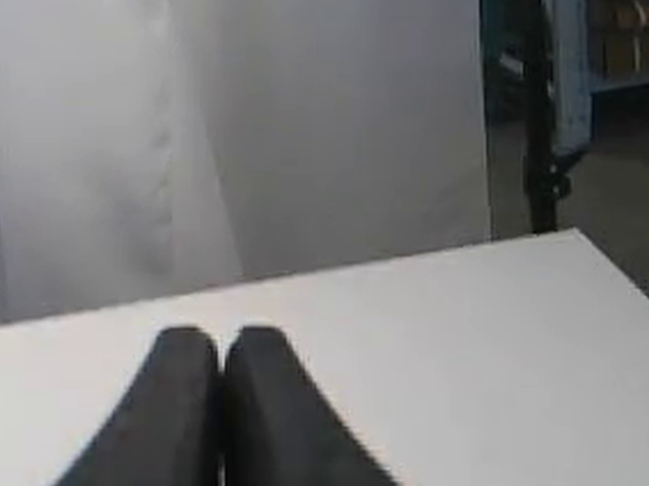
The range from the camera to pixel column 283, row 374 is 104 millimeters.
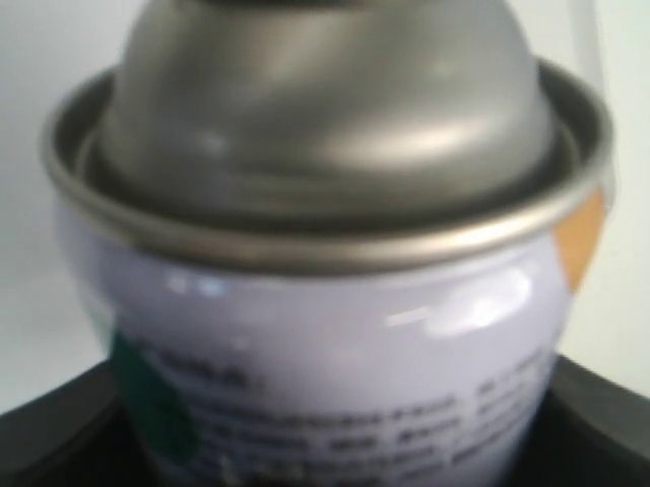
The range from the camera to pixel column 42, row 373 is 179 millimeters.
